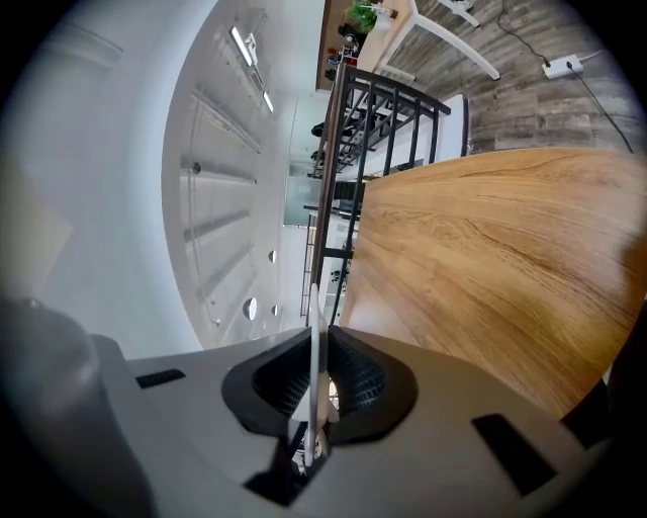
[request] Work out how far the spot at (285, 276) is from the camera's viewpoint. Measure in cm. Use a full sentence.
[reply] The range from the camera to the spot at (285, 276) is 651.2 centimetres.
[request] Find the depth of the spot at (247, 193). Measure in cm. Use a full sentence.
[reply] The spot at (247, 193) has a depth from the camera of 471.6 centimetres.
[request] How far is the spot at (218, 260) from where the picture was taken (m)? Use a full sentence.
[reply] The depth of the spot at (218, 260) is 3.613 metres.
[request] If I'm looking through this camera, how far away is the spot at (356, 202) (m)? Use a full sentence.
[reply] The spot at (356, 202) sits 0.944 metres from the camera.
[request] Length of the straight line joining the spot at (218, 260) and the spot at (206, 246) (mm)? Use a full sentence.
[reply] The estimated distance from the spot at (206, 246) to the spot at (218, 260) is 675 millimetres.
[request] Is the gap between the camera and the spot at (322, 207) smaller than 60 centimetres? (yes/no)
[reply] No
